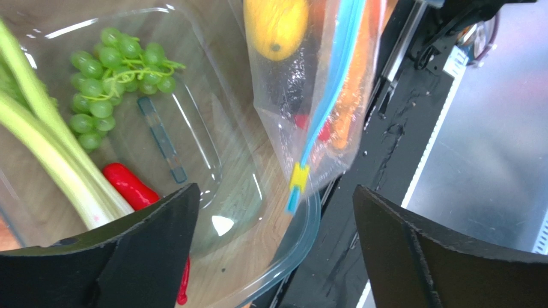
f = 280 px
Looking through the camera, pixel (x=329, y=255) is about 40 cm away.
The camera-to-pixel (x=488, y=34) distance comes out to 48 cm.
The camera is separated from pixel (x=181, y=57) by 32 cm.
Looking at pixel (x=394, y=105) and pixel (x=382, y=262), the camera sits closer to pixel (x=382, y=262).
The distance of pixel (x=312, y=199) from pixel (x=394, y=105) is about 19 cm.
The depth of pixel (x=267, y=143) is 36 cm.
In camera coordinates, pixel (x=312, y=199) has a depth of 39 cm.
